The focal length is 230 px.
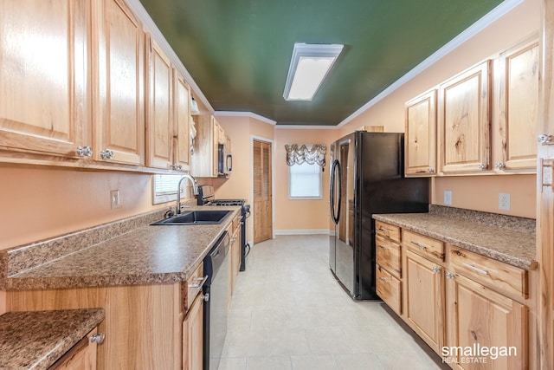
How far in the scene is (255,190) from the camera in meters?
4.65

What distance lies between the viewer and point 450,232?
5.16ft

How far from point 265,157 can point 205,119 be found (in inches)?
87.6

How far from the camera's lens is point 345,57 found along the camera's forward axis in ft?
8.02

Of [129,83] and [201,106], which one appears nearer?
[129,83]

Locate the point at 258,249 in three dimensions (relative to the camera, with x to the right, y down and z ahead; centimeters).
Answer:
(-35, 122, 425)

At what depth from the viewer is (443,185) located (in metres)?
2.27

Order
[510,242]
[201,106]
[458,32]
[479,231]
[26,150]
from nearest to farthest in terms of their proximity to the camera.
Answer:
[26,150] → [510,242] → [479,231] → [458,32] → [201,106]

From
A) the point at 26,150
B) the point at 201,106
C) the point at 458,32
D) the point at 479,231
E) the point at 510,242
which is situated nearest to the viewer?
the point at 26,150

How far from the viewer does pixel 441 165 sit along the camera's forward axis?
1.92 metres

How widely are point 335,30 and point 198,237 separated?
2062 mm

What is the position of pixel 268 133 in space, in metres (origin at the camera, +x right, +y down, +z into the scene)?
(-0.18, -1.16, 5.03)

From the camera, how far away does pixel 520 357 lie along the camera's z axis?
42.1 inches

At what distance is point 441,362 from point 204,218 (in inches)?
92.6

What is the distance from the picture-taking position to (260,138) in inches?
188

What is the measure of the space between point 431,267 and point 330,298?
1222 millimetres

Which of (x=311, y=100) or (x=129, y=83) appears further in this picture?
(x=311, y=100)

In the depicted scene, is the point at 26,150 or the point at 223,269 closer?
the point at 26,150

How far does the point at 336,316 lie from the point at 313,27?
266 cm

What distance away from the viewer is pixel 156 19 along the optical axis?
1.86 meters

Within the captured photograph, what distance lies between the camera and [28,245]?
923 millimetres

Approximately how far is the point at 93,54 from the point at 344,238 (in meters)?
2.66

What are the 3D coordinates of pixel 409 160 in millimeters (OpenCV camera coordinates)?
(1337, -244, 2270)
